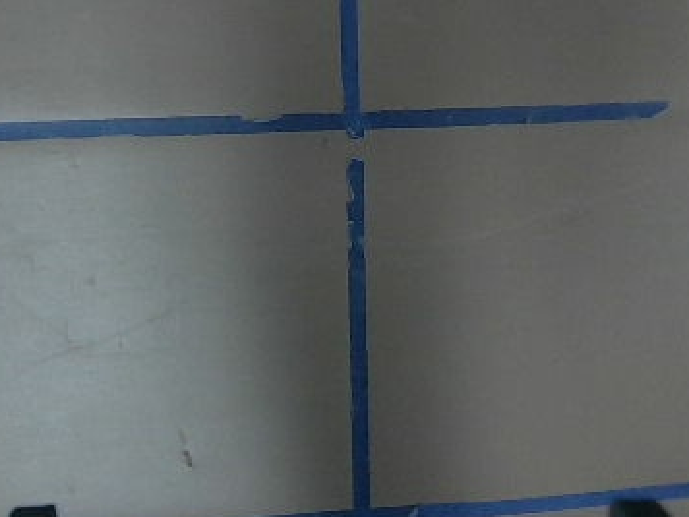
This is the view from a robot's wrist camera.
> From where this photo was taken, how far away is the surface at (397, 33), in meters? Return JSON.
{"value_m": 0.505}
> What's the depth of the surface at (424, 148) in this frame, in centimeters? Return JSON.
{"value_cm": 52.2}
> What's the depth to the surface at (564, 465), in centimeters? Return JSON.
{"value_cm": 57.8}
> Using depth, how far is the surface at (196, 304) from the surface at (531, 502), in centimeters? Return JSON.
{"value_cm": 24.3}
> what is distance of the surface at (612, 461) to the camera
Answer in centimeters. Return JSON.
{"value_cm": 58.3}
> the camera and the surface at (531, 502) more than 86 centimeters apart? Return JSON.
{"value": false}
